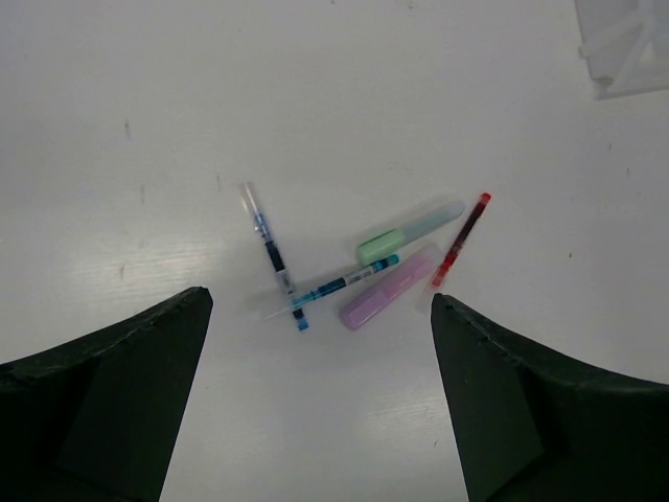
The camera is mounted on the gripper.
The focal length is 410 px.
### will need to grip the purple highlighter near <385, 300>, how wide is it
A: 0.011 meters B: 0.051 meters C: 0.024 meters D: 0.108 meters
C

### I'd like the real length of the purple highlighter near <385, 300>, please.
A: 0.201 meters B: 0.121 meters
B

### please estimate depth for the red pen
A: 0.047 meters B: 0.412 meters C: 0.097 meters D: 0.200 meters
B

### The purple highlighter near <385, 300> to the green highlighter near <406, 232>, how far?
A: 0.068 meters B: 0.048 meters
A

